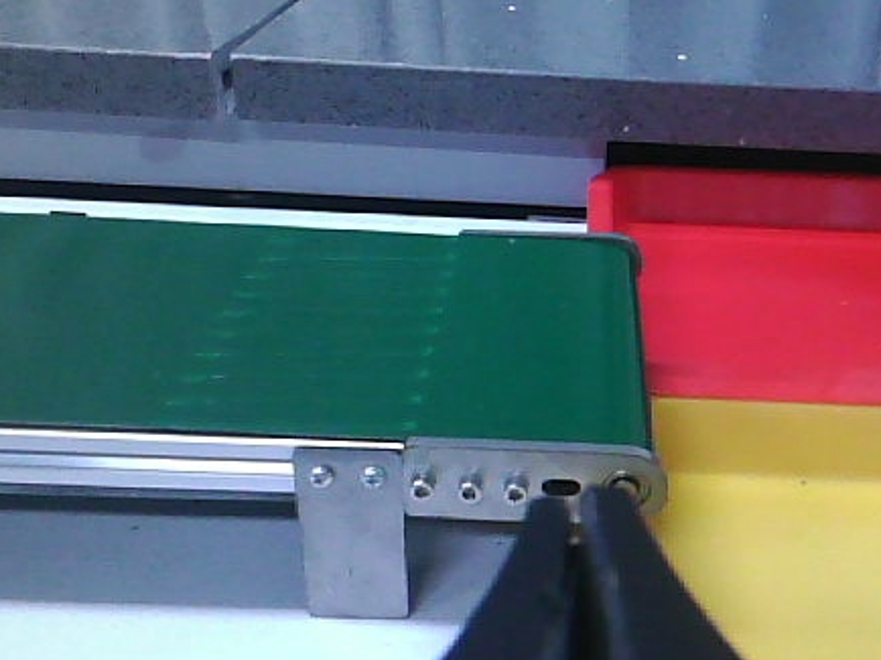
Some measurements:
The sideways correction needed to align the end effector with the red tray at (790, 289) is 4.4 in to the right.
For the fingertips to be even with the red tray, the arm must advance 16.4 in.
